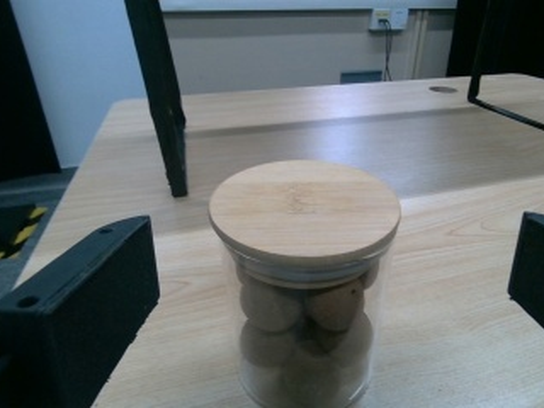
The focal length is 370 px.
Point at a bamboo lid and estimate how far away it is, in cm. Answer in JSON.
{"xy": [305, 213], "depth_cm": 11.7}
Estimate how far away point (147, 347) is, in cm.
16.4
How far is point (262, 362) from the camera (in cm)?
13.0
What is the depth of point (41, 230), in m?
1.367
